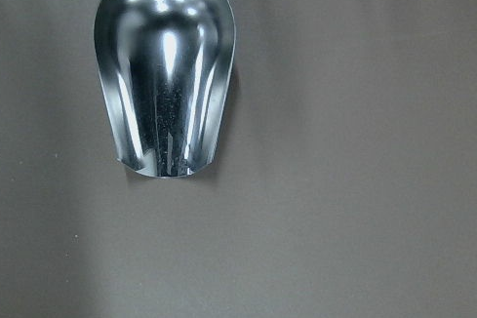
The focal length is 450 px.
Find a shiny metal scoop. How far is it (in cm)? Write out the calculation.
Position in the image: (165, 29)
Endpoints: (99, 66), (230, 66)
Size in pixels = 230 − 99 = 131 px
Real size ≈ 9.0 cm
Depth = focal length × real size / size in pixels = 450 × 9.0 / 131 = 30.9 cm
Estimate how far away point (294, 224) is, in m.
0.348
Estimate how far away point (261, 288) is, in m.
0.349
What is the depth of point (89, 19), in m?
0.341
